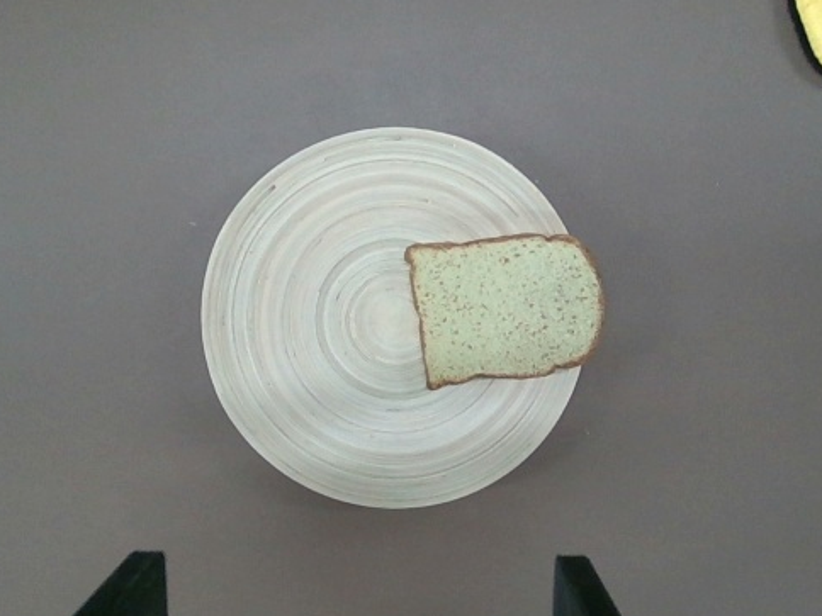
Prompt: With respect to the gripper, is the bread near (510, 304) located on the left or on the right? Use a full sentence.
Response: From the hand's current position, the bread near (510, 304) is to the right.

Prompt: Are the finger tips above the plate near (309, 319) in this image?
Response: No.

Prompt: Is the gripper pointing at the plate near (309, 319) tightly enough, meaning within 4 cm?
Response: no

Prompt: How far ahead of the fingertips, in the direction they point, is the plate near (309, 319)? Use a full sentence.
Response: Depth-wise, along the approach, the plate near (309, 319) lies in front of the fingers by 37.7 cm.

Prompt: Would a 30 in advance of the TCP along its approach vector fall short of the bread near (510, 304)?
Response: no

